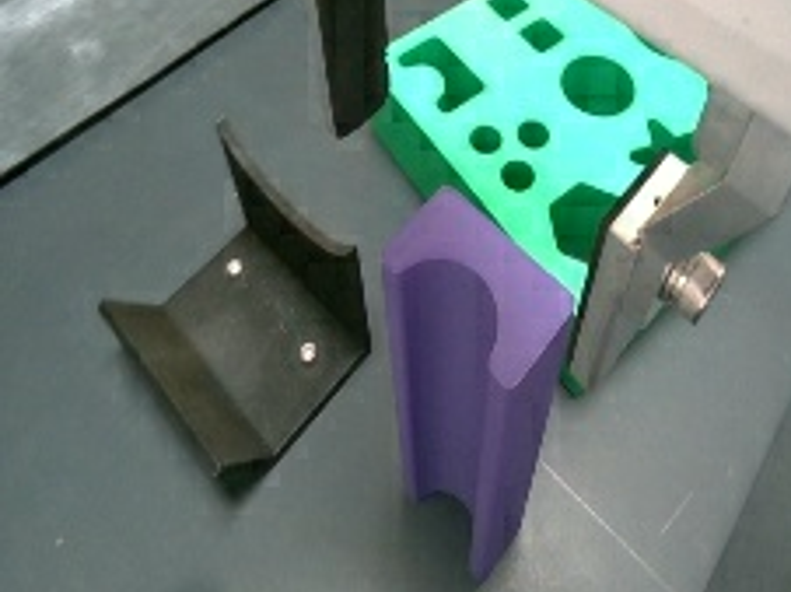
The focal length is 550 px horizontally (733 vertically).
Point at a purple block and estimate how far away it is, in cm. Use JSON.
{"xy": [477, 331], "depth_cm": 19.7}
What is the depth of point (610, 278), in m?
0.11
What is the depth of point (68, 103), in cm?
42.8
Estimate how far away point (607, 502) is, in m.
0.30
